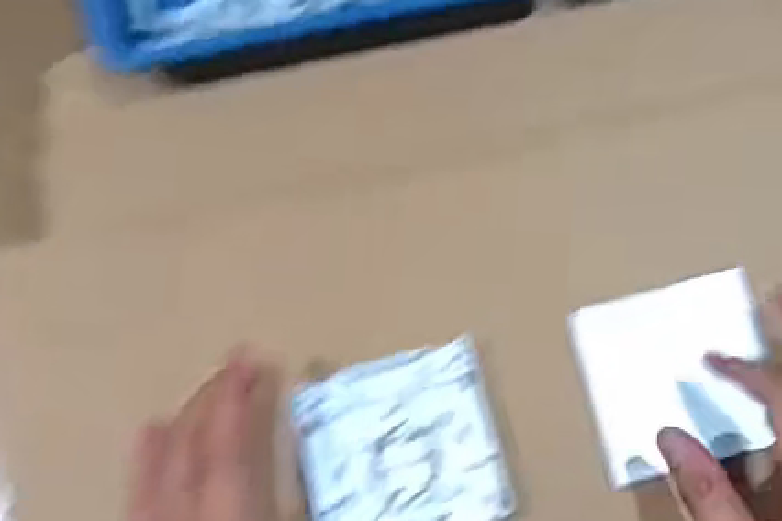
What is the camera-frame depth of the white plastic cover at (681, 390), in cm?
51.5
